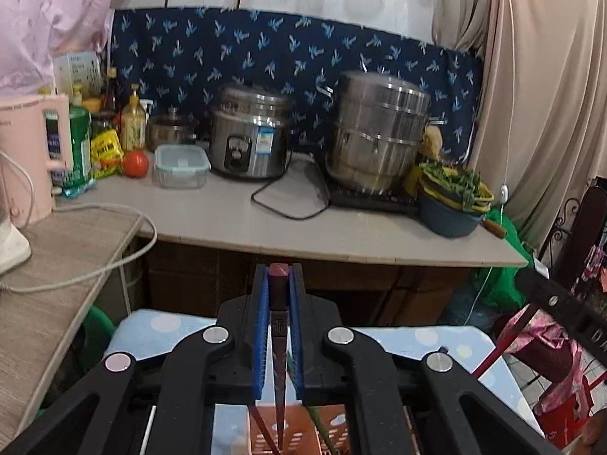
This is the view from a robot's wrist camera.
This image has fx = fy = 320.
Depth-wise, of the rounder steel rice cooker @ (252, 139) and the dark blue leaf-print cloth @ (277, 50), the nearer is the rounder steel rice cooker.
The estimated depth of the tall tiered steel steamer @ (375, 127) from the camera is 79.4 cm.
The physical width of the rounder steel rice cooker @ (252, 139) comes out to 22.5 cm.
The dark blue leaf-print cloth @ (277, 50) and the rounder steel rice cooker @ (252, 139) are 39.1 cm apart.
